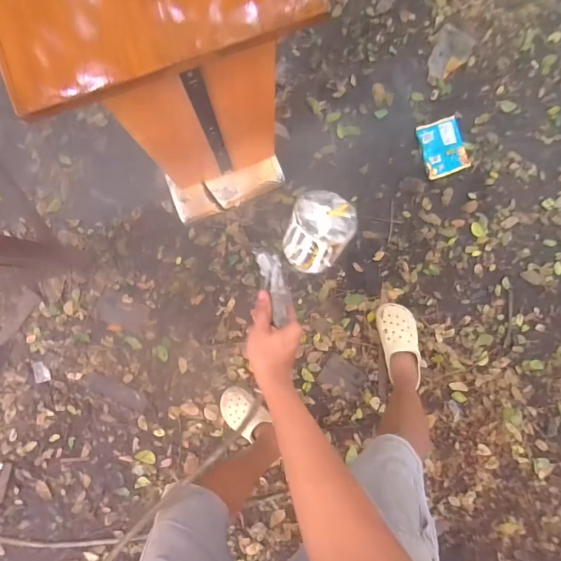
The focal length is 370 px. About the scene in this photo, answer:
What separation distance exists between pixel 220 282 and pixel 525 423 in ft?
3.250

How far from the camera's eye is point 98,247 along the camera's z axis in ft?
3.702

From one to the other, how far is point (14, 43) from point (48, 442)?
43.77 inches

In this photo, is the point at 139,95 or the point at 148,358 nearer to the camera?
the point at 139,95

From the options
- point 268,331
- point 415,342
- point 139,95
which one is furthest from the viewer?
point 415,342

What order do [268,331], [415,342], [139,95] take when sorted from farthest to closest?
[415,342] > [268,331] > [139,95]

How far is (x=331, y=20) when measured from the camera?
3.609 feet

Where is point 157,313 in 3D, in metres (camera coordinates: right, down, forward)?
(-0.373, 0.100, 1.117)

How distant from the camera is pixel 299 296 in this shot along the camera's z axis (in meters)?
1.136

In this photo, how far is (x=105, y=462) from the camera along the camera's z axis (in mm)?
1116

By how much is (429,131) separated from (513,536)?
1.195 metres

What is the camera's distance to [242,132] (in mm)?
591

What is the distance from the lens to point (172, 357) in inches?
43.60

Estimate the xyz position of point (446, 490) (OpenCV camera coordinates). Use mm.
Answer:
(477, 601, 1057)

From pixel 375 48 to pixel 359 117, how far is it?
0.676 feet

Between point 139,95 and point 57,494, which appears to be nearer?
point 139,95

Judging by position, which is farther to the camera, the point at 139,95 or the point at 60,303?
the point at 60,303

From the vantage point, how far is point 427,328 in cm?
110.9

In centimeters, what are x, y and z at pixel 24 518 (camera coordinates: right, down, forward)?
(-75.4, 70.0, 108.4)

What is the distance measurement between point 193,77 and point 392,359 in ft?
2.880

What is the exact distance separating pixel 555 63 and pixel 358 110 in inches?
23.00

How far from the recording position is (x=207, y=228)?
1.141m

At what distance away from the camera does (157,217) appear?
1.133 metres
